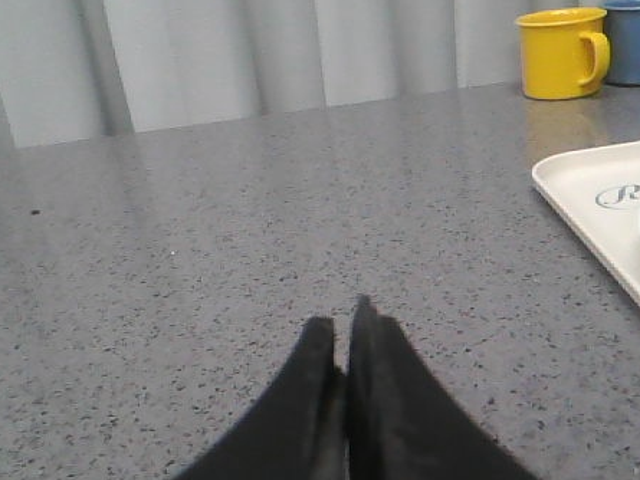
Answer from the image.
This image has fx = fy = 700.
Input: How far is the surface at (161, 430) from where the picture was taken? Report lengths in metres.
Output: The surface at (161, 430) has a depth from the camera of 0.267 m.
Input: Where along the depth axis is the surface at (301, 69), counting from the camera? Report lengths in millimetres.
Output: Seen from the camera, the surface at (301, 69) lies at a depth of 699 mm.
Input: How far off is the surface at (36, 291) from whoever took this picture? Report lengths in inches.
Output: The camera is separated from the surface at (36, 291) by 15.8 in.
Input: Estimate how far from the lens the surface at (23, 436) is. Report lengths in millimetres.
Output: The z-distance from the camera to the surface at (23, 436) is 278 mm.
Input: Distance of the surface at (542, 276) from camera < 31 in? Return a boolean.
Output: true
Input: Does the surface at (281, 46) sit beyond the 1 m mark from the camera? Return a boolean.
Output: false
